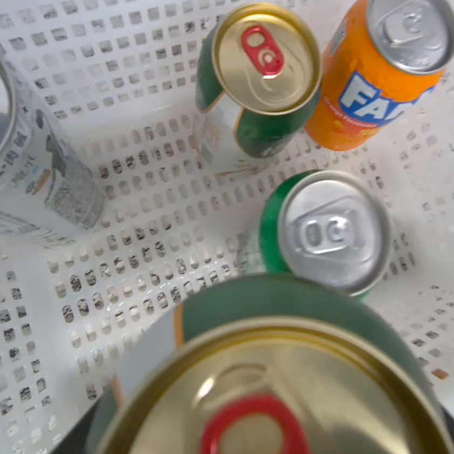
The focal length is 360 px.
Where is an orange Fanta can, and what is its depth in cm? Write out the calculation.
Pixel: (393, 43)
Opposite edges: (332, 40), (425, 92)
Size in pixels = √((425 − 332)² + (92 − 40)²) = 107 px
True size ≈ 5.7 cm
Depth = focal length × true size / size in pixels = 360 × 5.7 / 107 = 19.2 cm
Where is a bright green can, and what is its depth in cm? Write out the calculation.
Pixel: (257, 92)
Opposite edges: (196, 86), (319, 94)
Size in pixels = √((319 − 196)² + (94 − 86)²) = 123 px
True size ≈ 6.0 cm
Depth = focal length × true size / size in pixels = 360 × 6.0 / 123 = 17.6 cm
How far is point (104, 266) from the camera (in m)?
0.244
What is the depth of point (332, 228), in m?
0.162
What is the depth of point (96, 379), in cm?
22.7
